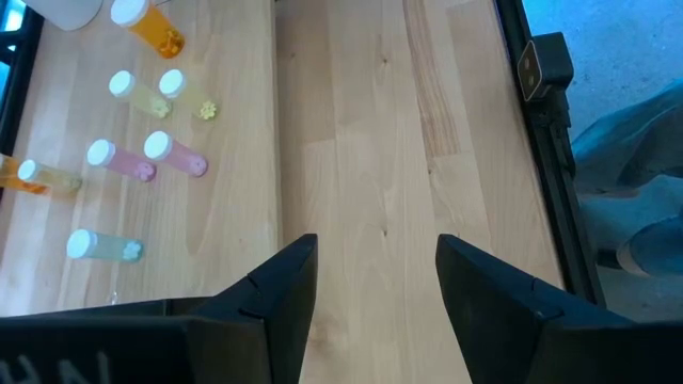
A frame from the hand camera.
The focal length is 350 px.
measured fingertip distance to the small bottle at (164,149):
274 mm
